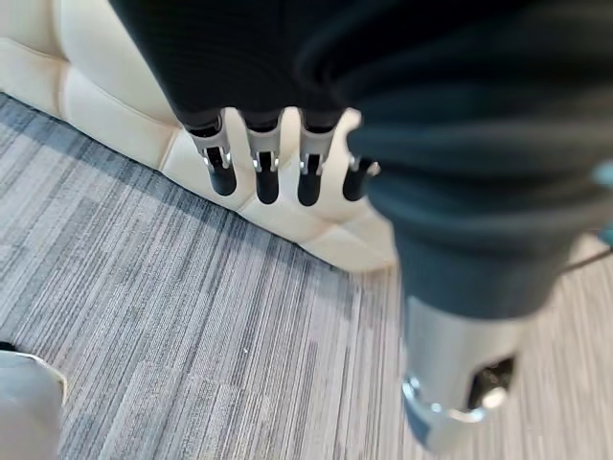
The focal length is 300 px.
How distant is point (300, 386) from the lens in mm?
716

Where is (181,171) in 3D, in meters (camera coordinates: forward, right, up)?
(0.668, -0.291, 0.171)

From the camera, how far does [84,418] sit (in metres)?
0.507

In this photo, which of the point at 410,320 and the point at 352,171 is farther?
the point at 352,171

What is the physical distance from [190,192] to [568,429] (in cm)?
160.8

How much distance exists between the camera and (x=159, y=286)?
0.621m

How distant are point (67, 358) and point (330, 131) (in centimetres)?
62.6

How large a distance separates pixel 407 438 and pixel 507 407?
0.453 meters

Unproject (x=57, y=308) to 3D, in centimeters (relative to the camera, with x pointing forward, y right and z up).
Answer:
(53.1, -44.8, -10.5)

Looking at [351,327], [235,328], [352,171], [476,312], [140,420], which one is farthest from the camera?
[351,327]

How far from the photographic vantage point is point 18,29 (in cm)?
48.5

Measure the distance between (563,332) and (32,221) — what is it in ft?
6.105

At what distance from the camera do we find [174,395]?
22.86 inches

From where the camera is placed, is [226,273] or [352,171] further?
[226,273]

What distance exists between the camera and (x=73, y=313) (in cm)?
53.9

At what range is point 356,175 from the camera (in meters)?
0.151

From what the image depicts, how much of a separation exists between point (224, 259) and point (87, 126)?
1.293ft

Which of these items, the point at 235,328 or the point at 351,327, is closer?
the point at 235,328

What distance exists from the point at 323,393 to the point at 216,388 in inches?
10.34

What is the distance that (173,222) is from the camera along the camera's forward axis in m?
0.670

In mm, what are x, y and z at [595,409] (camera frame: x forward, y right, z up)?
(1309, 1240, -709)

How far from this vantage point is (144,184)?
0.659 m

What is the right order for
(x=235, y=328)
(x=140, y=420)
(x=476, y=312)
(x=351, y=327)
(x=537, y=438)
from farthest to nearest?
1. (x=537, y=438)
2. (x=351, y=327)
3. (x=235, y=328)
4. (x=140, y=420)
5. (x=476, y=312)
